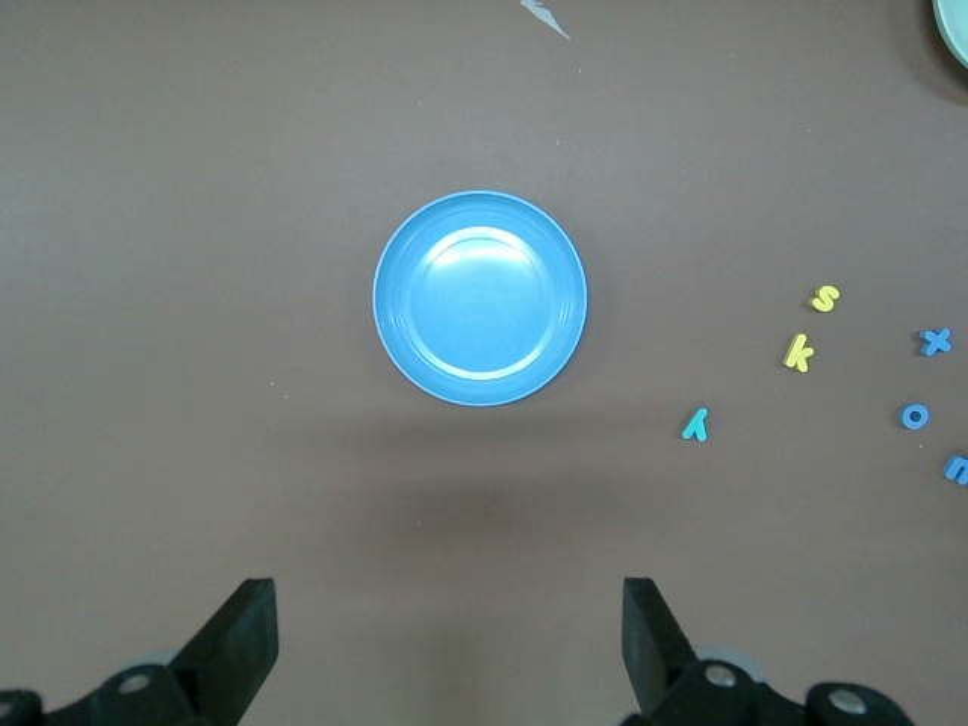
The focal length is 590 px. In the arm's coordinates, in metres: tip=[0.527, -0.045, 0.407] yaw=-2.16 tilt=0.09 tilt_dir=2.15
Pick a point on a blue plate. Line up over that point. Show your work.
Blue plate: pixel (478, 283)
Going straight down, the gripper lands at: (493, 361)
Error right in the image ≈ -0.012 m
Error up in the image ≈ 0.074 m
Image right, in the arm's axes = (cos(yaw), sin(yaw)) = (cos(-2.16), sin(-2.16)) = (-0.556, -0.831)
Image up, in the arm's axes = (-sin(yaw), cos(yaw)) = (0.831, -0.556)
Move = error right * image right + error up * image up = -0.012 * (-0.556, -0.831) + 0.074 * (0.831, -0.556) = (0.068, -0.031) m
New position = tip + move = (0.527, -0.045) + (0.068, -0.031) = (0.595, -0.076) m
Distance to move = sqrt(0.068^2 + (-0.031)^2) = 0.075 m
Lined up already (within 0.02 m)? 0.075 >= 0.02, so no
